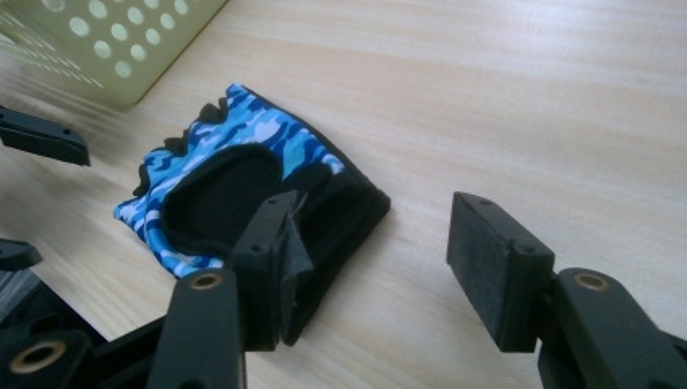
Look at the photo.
the surface at (98, 282) z distance from camera: 178 mm.
distance from camera to the surface at (365, 112): 181 mm.
the surface at (67, 39) z-depth: 194 mm.
sensor-to-surface at (674, 216) distance: 119 mm.
the surface at (355, 146) z-depth: 172 mm.
